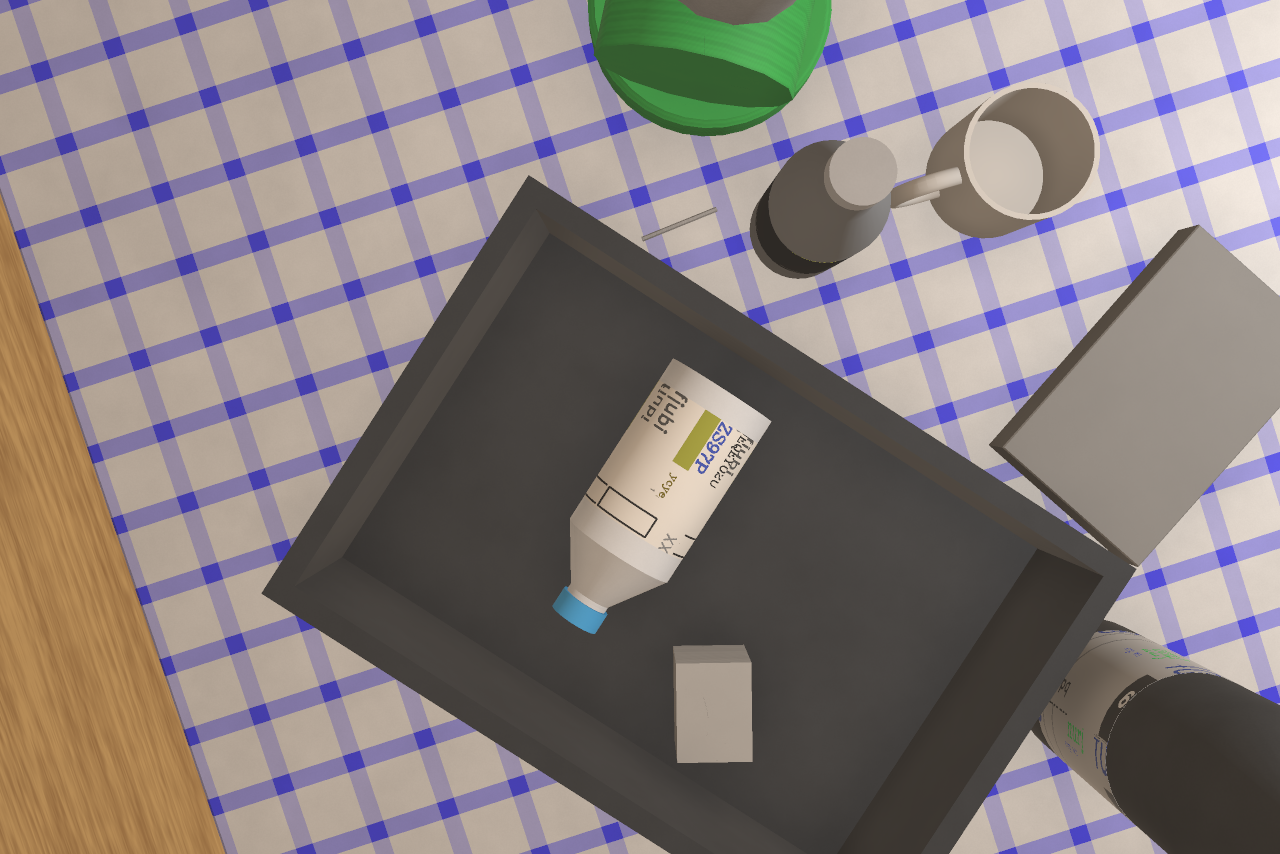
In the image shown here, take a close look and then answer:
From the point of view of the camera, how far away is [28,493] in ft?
5.482

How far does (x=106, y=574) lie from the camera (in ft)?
5.495

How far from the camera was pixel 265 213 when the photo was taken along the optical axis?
2.704 ft

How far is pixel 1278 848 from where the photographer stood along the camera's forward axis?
0.555m

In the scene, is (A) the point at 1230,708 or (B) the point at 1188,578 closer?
(A) the point at 1230,708

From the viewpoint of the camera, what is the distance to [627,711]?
2.733 ft

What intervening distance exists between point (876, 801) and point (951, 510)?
183 millimetres

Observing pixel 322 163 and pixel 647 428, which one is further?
pixel 322 163

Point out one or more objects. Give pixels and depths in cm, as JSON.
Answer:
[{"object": "bottle", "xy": [824, 206], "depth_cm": 63.6}]

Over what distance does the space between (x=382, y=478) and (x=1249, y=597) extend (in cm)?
53.2

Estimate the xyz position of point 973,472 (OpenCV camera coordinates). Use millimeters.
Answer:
(175, 24, 712)

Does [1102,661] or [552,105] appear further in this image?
[552,105]

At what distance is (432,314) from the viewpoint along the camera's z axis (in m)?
0.827

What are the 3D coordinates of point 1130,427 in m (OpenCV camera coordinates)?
(0.289, 0.000, 0.800)

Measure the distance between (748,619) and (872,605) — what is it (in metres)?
0.077

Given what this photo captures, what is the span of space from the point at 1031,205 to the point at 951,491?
180 millimetres

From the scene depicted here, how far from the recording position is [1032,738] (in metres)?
0.838

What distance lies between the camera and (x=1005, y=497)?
2.337 feet
